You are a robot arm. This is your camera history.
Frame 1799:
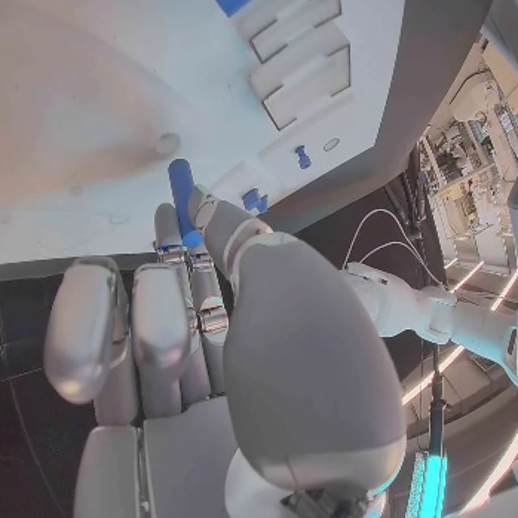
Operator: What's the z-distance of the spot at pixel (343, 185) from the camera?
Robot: 44.0 cm.
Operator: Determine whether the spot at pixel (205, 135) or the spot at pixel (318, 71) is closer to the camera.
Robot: The spot at pixel (318, 71).
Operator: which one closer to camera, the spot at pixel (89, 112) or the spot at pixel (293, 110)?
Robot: The spot at pixel (89, 112).
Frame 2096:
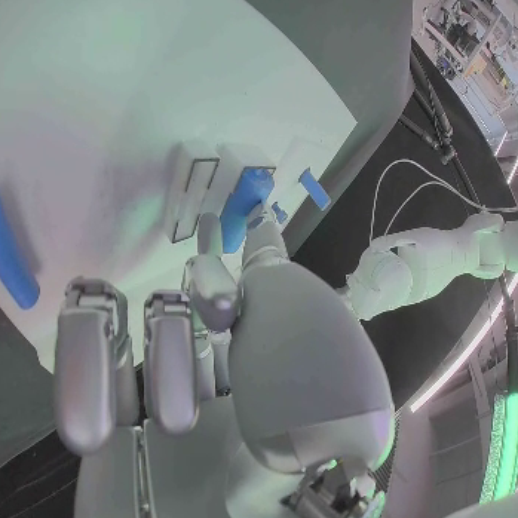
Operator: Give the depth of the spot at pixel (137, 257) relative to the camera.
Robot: 12.3 cm.
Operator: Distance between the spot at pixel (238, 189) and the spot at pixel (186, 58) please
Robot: 7.2 cm.
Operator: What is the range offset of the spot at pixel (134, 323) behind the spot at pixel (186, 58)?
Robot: 11.5 cm.
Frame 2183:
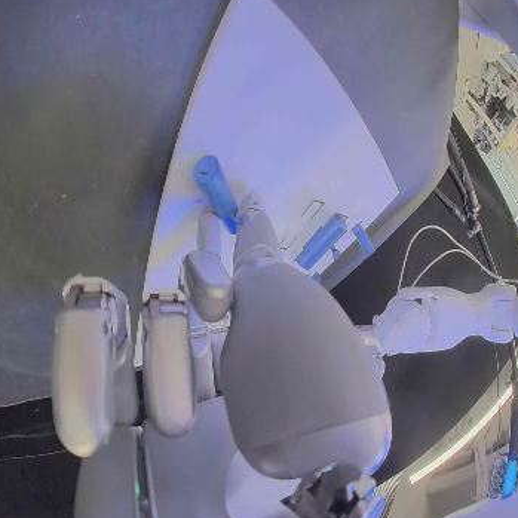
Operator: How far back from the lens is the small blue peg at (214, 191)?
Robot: 9.8 cm.
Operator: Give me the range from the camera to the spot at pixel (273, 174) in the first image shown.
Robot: 25.2 cm.
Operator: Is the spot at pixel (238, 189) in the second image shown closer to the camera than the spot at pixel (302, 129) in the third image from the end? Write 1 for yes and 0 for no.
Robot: 1
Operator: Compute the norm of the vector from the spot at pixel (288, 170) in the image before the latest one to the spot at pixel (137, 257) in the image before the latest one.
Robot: 15.8 cm.
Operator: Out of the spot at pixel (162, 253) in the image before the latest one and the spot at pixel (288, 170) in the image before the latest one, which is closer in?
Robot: The spot at pixel (162, 253) in the image before the latest one.
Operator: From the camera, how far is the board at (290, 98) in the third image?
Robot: 9.5 cm.
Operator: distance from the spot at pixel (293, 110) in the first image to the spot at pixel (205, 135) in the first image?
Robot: 7.0 cm.
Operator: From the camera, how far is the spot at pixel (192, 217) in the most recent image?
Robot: 12.4 cm.
